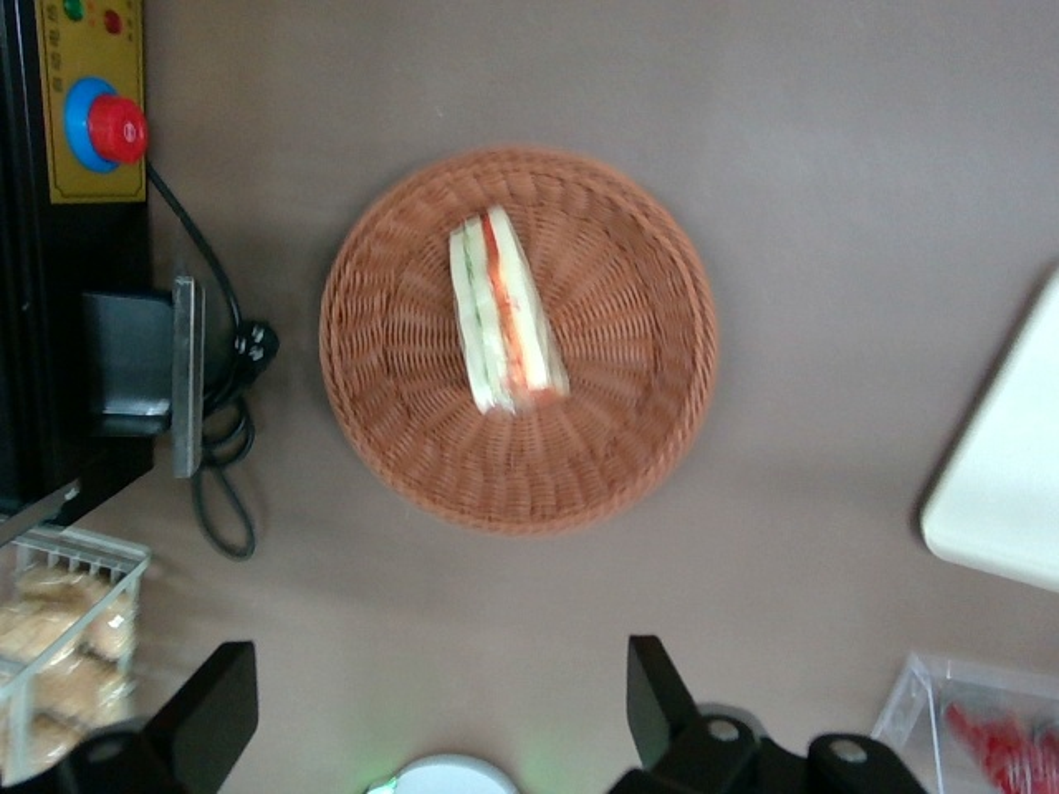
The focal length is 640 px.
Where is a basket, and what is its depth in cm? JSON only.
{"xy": [646, 331], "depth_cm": 50.2}
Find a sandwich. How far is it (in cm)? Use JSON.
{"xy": [505, 316], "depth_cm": 41.4}
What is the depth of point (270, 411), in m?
0.54
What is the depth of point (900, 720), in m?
0.62
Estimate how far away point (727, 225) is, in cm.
48.2
